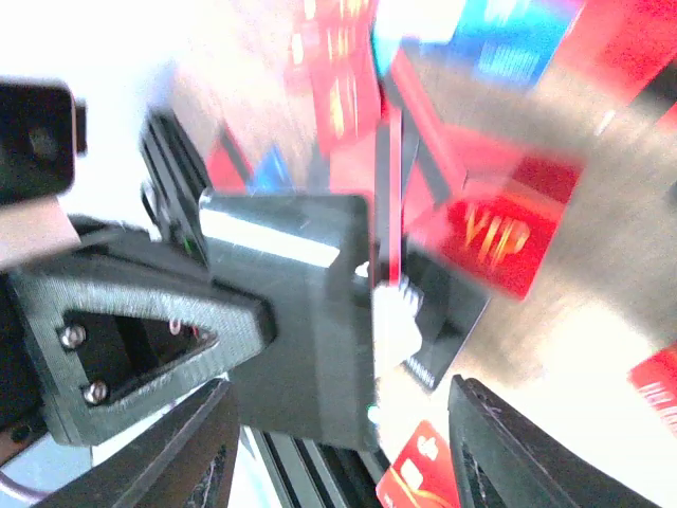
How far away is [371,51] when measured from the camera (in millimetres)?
227

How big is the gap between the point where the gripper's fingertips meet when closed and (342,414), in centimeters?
3.8

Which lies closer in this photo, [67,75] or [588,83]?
[588,83]

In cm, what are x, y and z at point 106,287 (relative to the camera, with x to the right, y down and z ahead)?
(-7.2, 1.0, 12.8)

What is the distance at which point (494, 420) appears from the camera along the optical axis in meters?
0.072

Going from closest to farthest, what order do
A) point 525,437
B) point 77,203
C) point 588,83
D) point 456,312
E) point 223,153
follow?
point 525,437 < point 588,83 < point 456,312 < point 223,153 < point 77,203

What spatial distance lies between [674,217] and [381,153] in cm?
12.8

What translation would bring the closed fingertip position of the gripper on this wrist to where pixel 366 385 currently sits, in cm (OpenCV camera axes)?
(0.7, 0.5, 2.9)

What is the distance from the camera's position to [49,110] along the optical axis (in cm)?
13.6

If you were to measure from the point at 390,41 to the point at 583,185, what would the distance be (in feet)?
0.424

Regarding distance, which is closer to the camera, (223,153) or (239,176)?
(239,176)

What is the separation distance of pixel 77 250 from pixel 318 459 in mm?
172

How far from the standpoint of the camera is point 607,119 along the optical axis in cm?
13.7

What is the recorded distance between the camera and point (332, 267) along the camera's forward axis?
117 mm

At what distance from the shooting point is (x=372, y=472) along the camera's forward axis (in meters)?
0.215

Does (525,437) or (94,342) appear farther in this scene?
(94,342)

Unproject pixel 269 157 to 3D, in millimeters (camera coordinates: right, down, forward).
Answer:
(-50, -72, 306)

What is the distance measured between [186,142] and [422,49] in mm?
321

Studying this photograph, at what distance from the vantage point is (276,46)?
0.309m

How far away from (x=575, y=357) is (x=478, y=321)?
3.8 cm

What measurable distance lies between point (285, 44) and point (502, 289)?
9.48 inches

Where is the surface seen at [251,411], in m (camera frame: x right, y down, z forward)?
(-0.030, 0.055, 0.145)

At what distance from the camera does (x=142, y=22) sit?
1.684 feet

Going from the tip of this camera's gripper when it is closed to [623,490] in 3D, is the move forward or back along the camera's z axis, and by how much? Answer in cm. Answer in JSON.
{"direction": "back", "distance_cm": 4.3}

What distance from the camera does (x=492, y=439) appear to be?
71 mm

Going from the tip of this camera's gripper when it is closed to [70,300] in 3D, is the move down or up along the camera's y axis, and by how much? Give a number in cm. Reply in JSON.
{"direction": "up", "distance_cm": 2.0}

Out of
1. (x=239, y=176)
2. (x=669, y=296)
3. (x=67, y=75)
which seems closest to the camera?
(x=669, y=296)
